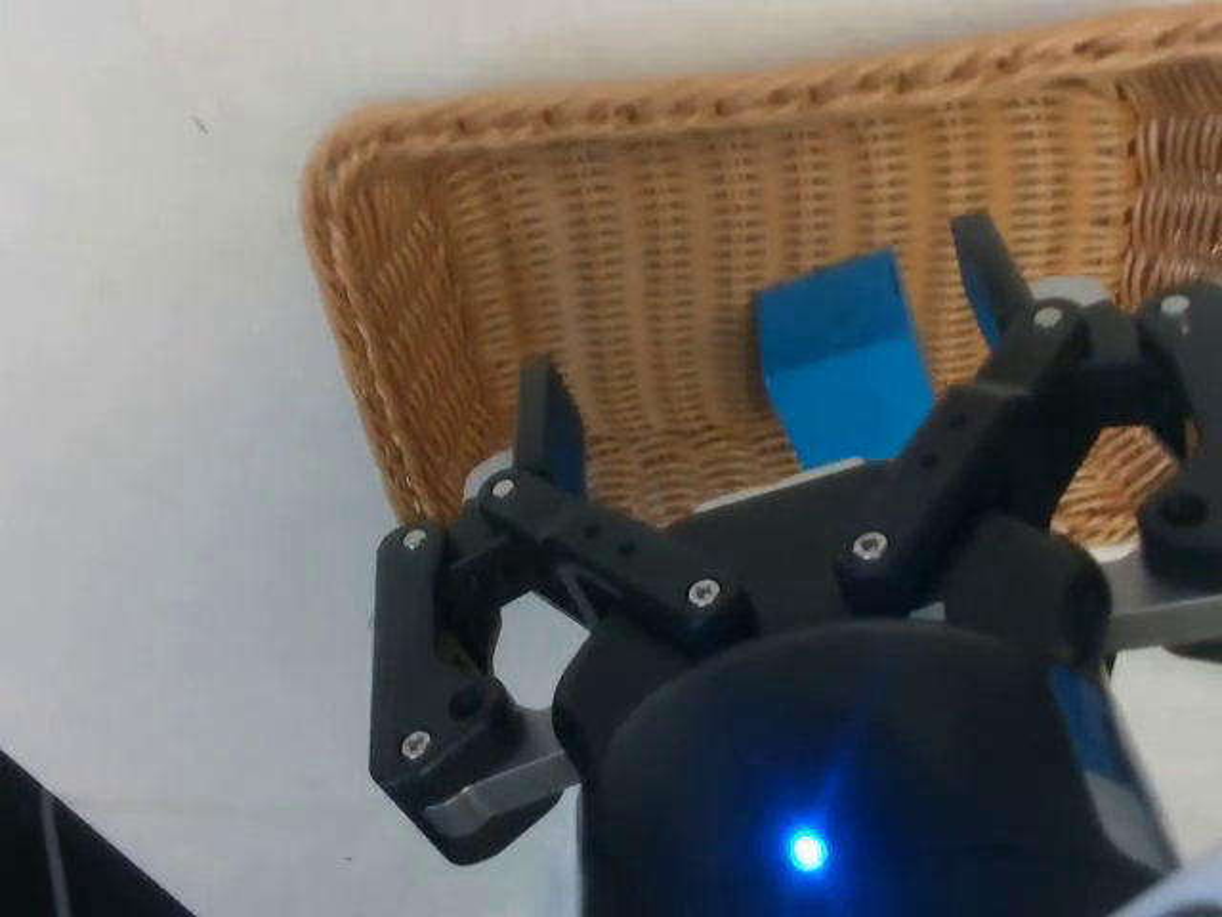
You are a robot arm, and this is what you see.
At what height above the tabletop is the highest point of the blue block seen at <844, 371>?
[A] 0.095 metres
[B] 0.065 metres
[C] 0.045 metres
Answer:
[B]
